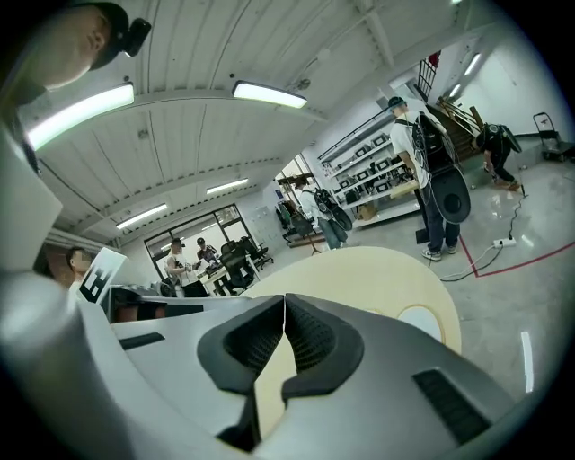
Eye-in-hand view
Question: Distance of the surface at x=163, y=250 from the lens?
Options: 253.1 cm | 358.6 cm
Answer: 358.6 cm

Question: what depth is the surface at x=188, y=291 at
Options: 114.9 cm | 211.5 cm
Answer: 211.5 cm

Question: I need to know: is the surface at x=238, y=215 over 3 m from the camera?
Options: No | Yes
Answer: Yes

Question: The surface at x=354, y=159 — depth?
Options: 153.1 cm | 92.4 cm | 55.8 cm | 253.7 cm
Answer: 253.7 cm

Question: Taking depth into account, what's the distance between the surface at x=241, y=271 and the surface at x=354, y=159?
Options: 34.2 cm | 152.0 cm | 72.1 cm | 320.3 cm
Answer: 320.3 cm

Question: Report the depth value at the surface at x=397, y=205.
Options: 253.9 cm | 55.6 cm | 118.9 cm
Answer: 253.9 cm

